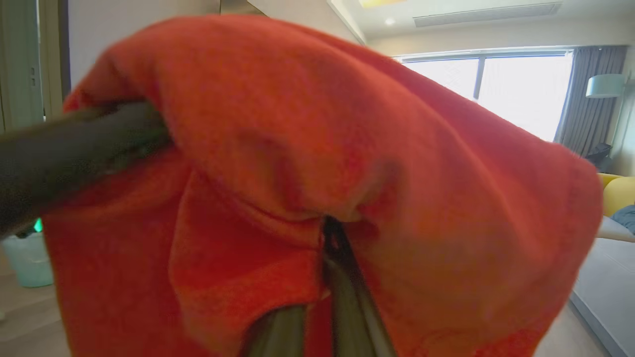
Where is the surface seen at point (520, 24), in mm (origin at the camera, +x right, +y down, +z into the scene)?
(2138, -1642, 2475)

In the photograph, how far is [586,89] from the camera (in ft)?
7.606

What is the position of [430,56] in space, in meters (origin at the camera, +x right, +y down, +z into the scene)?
(1.449, -1.579, 3.118)

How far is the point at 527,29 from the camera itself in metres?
2.448

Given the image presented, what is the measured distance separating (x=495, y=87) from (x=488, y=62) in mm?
310

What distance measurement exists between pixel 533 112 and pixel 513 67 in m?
0.571

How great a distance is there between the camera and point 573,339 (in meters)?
0.901

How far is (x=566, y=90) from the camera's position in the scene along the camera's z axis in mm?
2481

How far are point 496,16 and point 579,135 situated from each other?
58.64 inches

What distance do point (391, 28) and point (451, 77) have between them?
967 mm

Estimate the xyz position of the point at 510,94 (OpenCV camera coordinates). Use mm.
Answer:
(2238, -981, 2781)

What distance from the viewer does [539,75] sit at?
2.624 meters

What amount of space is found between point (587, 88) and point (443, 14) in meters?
1.587

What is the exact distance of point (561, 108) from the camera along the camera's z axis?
253.5 cm

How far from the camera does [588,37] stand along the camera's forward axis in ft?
7.258

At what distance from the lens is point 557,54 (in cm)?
250.7

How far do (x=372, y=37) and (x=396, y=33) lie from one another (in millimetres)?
310

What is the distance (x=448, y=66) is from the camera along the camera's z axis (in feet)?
10.090
